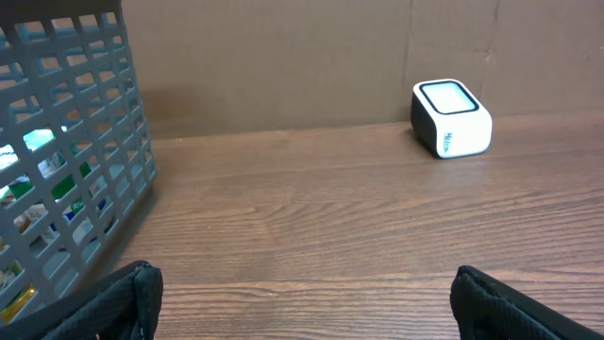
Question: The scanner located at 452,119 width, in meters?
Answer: 0.116

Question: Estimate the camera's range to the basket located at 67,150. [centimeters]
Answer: 24.7

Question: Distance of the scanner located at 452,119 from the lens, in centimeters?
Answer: 45.3

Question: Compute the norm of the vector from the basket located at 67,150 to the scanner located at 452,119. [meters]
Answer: 0.466

